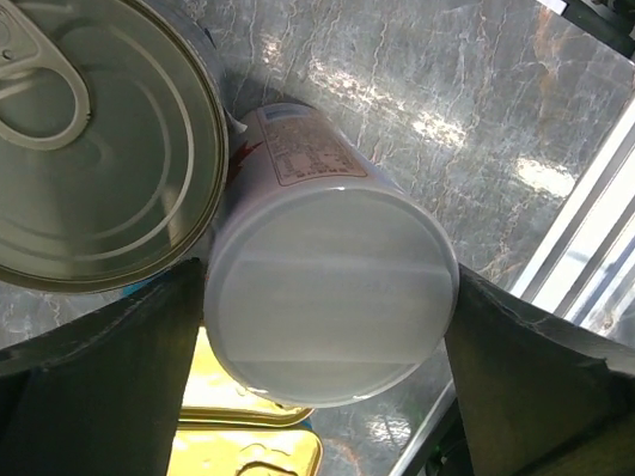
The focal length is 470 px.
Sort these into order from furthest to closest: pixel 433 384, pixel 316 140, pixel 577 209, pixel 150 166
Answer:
1. pixel 433 384
2. pixel 577 209
3. pixel 316 140
4. pixel 150 166

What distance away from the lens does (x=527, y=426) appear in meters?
0.085

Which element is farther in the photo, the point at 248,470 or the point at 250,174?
the point at 248,470

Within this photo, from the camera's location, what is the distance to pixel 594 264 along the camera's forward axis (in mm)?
285

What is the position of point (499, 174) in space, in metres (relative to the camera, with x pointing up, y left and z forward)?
(0.034, -0.097, 0.247)

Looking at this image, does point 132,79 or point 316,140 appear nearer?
point 132,79

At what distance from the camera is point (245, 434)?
0.227m

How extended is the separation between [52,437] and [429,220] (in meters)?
0.085

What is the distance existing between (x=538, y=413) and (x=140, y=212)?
3.76 inches

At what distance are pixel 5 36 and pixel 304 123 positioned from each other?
96 millimetres

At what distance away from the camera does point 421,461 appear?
32.3 cm

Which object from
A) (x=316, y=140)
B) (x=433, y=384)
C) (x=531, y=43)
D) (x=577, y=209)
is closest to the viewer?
(x=316, y=140)

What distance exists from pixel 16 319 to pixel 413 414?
240mm

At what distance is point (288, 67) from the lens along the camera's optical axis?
0.675ft

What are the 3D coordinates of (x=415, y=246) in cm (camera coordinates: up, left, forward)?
(-0.2, -2.4, 11.3)

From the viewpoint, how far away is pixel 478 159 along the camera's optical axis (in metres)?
0.241

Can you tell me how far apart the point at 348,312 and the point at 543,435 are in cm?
5.1

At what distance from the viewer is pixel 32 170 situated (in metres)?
0.106

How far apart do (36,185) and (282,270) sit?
2.37 inches

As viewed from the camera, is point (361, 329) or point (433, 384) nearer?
point (361, 329)

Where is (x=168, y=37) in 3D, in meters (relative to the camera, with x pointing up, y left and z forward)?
(0.043, 0.032, 0.098)

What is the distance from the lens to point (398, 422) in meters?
0.313

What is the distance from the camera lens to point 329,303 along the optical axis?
114 millimetres
